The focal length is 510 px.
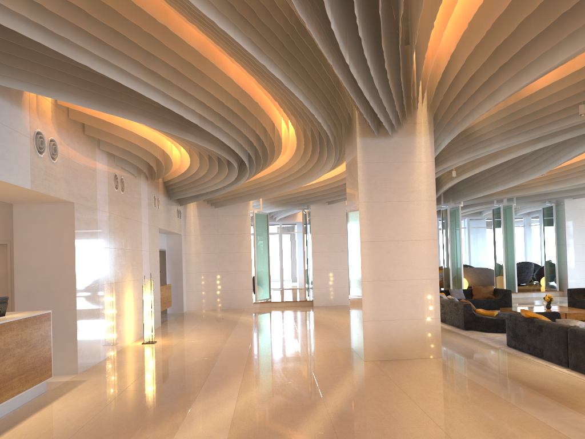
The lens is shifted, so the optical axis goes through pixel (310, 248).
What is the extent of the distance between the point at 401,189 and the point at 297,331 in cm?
476

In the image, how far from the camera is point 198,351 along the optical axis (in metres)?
9.33

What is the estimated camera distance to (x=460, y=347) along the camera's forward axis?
8.91m

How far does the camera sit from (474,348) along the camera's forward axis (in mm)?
8705

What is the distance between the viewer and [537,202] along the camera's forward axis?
19.1 meters

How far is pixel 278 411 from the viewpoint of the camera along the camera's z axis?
5.43 meters

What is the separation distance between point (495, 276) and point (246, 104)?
1474 cm

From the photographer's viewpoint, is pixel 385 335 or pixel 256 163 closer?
pixel 385 335

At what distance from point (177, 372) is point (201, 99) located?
394cm

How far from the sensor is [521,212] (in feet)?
79.8

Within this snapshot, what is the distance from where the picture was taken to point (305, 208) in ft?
59.2

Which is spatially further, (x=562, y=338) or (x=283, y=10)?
(x=562, y=338)

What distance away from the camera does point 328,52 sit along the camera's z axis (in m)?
4.80

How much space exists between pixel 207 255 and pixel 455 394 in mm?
12851

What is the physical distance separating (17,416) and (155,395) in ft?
4.85

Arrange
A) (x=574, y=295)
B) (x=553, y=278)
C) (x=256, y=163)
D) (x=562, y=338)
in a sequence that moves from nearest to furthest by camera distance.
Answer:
(x=562, y=338) < (x=256, y=163) < (x=574, y=295) < (x=553, y=278)

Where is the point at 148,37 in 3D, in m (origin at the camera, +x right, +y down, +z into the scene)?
(-1.61, -2.11, 5.06)

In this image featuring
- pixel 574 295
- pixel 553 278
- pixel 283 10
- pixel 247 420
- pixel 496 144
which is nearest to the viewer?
pixel 283 10

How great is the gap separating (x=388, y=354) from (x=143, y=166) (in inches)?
265

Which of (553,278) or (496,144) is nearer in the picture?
(496,144)

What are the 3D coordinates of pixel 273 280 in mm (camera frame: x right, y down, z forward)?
(-1816, 1564, 25074)

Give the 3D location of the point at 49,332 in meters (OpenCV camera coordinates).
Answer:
(-3.45, 1.11, 6.70)

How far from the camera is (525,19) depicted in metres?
4.97
